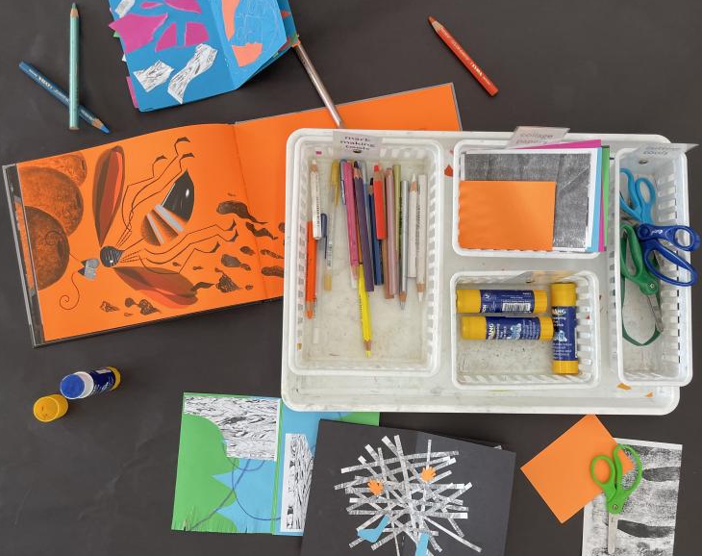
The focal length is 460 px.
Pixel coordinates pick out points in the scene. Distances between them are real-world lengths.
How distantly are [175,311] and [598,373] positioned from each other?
672 mm

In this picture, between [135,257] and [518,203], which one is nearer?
[518,203]

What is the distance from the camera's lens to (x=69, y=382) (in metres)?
0.72

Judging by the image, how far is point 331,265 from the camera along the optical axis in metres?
0.76

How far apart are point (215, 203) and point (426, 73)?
430 mm

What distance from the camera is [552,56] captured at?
801 mm

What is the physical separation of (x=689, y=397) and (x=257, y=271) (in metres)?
0.77

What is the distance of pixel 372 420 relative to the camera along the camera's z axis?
0.78m

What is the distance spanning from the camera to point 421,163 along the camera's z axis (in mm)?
766

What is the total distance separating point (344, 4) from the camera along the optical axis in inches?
31.9

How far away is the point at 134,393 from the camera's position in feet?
2.62

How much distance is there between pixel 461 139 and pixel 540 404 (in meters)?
0.45

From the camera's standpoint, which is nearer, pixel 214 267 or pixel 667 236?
pixel 667 236

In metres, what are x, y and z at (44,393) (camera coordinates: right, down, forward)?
(-0.52, 0.20, 0.81)

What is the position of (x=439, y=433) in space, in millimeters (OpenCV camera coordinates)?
(151, 263, 776)

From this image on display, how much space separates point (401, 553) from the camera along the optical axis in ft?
2.52

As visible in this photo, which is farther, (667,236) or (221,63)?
(221,63)

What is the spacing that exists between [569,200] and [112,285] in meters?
0.74

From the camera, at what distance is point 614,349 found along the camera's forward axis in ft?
2.28

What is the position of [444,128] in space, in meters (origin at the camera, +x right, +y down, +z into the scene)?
(0.16, -0.26, 0.79)

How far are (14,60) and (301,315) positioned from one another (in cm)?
68
